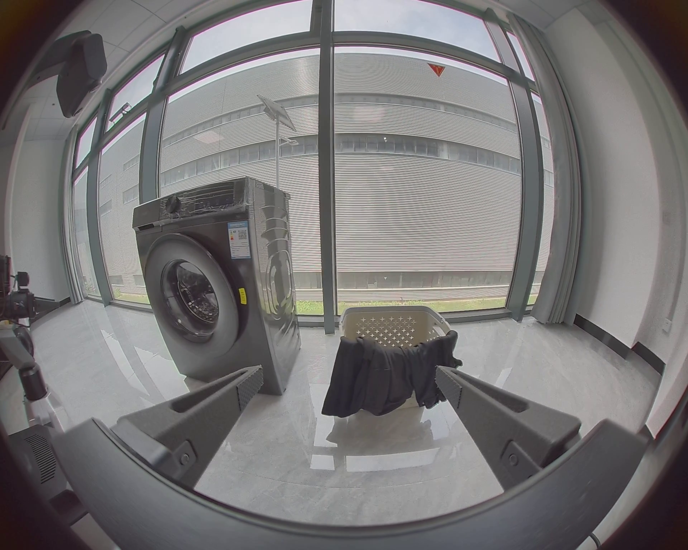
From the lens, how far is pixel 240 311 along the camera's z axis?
553mm

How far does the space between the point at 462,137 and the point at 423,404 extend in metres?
1.494

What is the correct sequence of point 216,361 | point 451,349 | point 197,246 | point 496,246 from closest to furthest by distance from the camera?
point 197,246 < point 451,349 < point 216,361 < point 496,246

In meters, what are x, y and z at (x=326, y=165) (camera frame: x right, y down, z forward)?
(-0.094, -0.571, 0.882)

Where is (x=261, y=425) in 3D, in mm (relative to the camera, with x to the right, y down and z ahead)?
(-309, 565, 540)

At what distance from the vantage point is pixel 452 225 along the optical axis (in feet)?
3.620

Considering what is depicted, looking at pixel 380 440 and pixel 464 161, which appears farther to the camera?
pixel 464 161

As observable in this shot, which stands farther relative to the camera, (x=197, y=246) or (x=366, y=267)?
(x=366, y=267)

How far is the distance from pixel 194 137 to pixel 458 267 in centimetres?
215.0

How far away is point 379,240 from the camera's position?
44.98 inches

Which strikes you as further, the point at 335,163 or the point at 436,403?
the point at 335,163

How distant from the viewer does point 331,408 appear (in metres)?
0.527

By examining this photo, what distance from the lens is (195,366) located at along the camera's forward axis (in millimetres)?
650

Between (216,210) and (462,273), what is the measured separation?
1.431 m

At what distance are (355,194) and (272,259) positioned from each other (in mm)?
682

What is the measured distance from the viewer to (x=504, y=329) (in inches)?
41.45

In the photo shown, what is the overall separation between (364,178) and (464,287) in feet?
3.383

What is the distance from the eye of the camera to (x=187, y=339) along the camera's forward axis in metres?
0.606

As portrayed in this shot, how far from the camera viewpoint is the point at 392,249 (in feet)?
3.799

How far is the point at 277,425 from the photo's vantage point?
0.548 meters

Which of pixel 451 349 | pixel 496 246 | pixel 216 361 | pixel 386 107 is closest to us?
pixel 451 349

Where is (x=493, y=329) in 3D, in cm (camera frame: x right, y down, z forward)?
(105.9, 39.2, 107.5)

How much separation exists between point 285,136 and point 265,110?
0.226 metres
